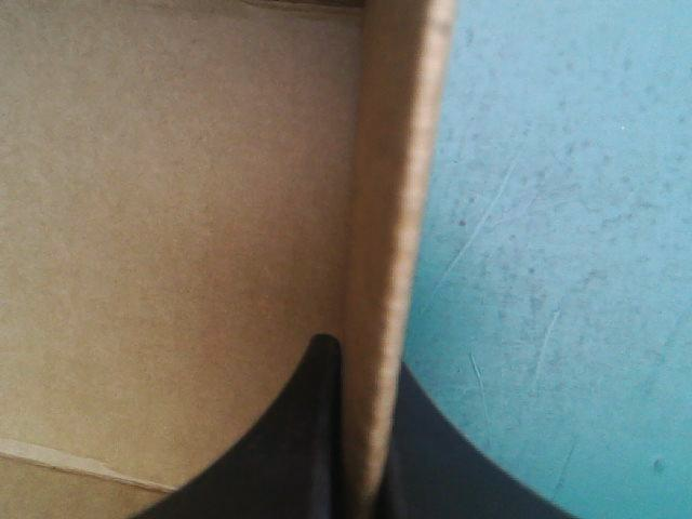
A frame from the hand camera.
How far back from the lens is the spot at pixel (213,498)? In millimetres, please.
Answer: about 62 millimetres
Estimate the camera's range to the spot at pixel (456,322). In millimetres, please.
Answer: about 206 millimetres
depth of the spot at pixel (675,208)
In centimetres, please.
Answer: about 19.8 centimetres
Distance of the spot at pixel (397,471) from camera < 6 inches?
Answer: yep
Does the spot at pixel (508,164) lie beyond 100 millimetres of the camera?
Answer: yep
